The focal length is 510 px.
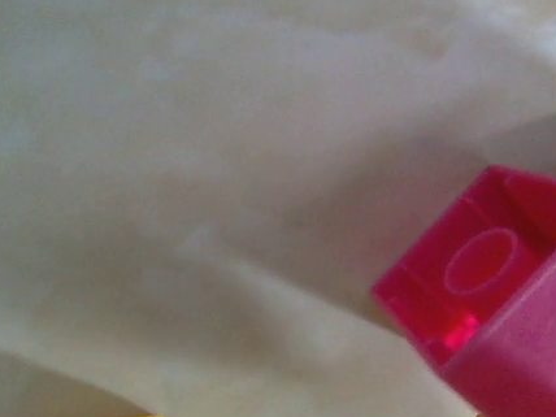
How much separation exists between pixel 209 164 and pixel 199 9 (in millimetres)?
23

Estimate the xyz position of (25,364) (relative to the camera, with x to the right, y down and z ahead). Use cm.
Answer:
(-4.2, 2.6, 8.6)

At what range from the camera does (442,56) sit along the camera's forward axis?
0.275 feet

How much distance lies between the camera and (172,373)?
0.291 ft

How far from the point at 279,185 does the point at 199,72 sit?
0.021 meters

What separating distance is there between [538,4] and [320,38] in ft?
0.122

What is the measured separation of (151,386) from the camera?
3.49 inches

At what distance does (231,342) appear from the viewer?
0.291ft

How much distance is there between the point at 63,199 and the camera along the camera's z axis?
82 millimetres

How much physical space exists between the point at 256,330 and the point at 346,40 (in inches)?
1.98

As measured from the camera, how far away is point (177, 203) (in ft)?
0.275

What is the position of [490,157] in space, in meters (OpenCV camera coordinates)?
(0.037, -0.009, 0.088)

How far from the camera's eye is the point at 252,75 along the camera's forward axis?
8.2 centimetres

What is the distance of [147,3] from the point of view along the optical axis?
78mm

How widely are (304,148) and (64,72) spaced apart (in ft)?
0.123

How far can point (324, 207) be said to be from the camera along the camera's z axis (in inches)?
3.39

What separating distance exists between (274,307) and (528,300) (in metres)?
0.042

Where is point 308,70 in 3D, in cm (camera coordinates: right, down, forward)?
(0.5, -2.1, 8.2)
